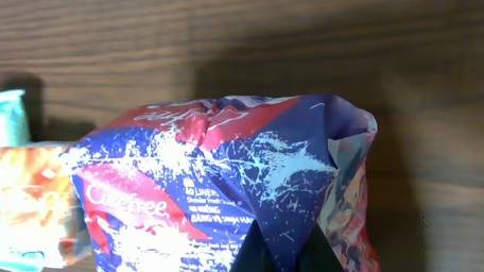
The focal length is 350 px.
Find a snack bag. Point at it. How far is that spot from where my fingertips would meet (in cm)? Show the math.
Where the fingertips would meet: at (276, 246), depth ~ 9.5 cm
Snack bag: at (40, 210), depth ~ 20.0 cm
Forward = object depth - fingertip depth = 20.0 - 9.5 = 10.5 cm
Right of the fingertips ~ -13.8 cm
Down from the fingertips ~ 1.9 cm
Total distance = sqrt(forward**2 + right**2 + down**2) = sqrt(10.5**2 + (-13.8)**2 + 1.9**2) = 17.4 cm
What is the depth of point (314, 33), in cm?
17.1
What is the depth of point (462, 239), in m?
0.152
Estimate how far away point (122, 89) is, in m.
0.215
